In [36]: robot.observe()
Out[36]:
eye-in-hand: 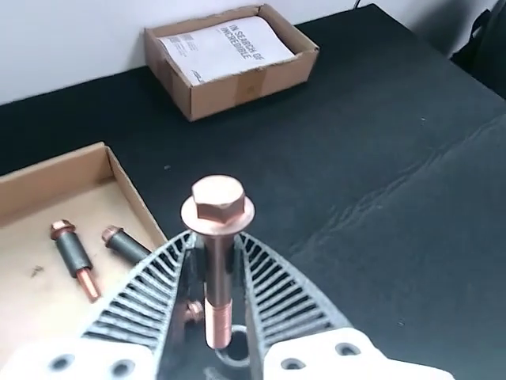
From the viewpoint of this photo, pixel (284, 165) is 41 centimetres away.
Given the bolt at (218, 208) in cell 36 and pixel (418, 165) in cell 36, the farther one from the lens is pixel (418, 165) in cell 36.
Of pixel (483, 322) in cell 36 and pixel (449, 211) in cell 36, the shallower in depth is pixel (483, 322) in cell 36.
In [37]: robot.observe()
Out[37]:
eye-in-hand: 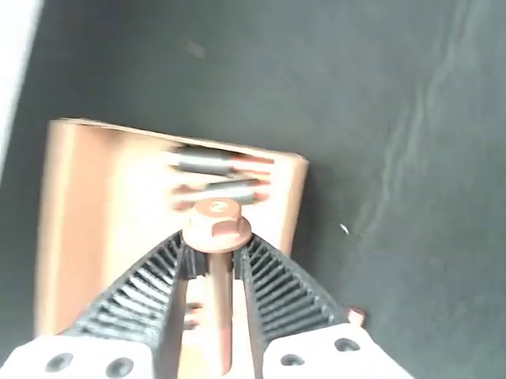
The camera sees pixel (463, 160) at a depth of 19 centimetres.
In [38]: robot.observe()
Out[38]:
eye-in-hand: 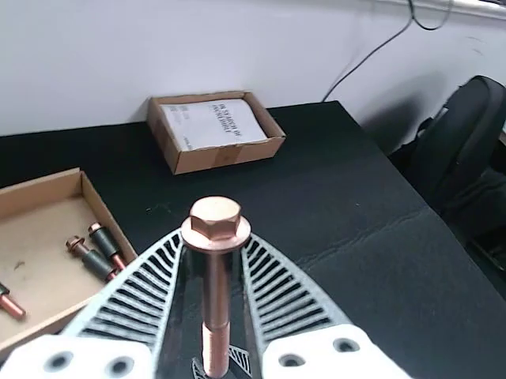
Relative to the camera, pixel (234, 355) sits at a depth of 43 centimetres.
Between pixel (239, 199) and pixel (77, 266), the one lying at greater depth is pixel (239, 199).
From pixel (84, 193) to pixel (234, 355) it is 29 centimetres.
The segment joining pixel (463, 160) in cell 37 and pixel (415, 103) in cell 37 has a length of 4 centimetres.
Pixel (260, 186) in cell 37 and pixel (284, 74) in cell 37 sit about 7 centimetres from each other.
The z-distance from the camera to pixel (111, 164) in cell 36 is 34 centimetres.
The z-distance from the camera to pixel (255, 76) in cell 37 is 22 centimetres.
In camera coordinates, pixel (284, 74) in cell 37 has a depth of 22 centimetres.
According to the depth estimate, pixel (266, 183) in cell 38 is 64 centimetres from the camera.
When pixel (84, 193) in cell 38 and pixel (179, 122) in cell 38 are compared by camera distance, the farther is pixel (179, 122) in cell 38.
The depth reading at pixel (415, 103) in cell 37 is 20 centimetres.
